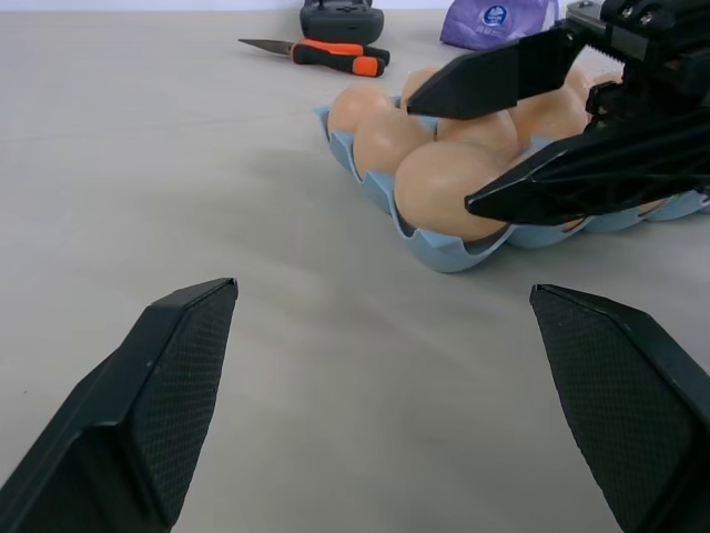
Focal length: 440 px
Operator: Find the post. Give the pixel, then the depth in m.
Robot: I don't see a post.
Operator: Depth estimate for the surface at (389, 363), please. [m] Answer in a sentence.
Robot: Its depth is about 0.154 m.
